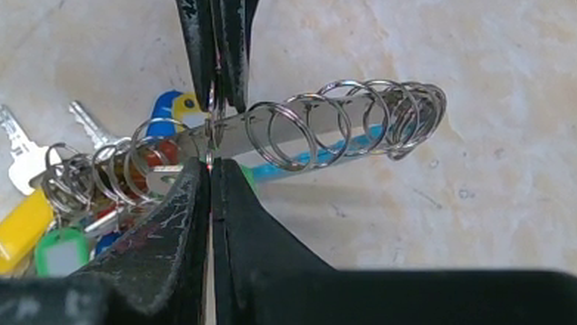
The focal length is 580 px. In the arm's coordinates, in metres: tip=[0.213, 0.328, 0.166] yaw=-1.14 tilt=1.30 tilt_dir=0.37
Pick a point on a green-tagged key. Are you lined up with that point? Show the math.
Green-tagged key: at (61, 251)
Spot straight below the gripper: (147, 258)
Error right in the picture: about -0.040 m
Error up in the picture: about -0.006 m
Picture right, in the arm's axes = (cos(yaw), sin(yaw)) = (cos(-1.14), sin(-1.14)) = (0.418, -0.909)
Picture up, in the arm's axes = (-sin(yaw), cos(yaw)) = (0.909, 0.418)
Move = error right * picture right + error up * picture up = -0.040 * (0.418, -0.909) + (-0.006) * (0.909, 0.418) = (-0.022, 0.034) m
New position = tip + move = (0.213, 0.328) + (-0.022, 0.034) = (0.191, 0.362) m
Distance to move = sqrt((-0.022)^2 + 0.034^2) = 0.040 m
Lined up (within 0.02 m)? 0.040 >= 0.02, so no
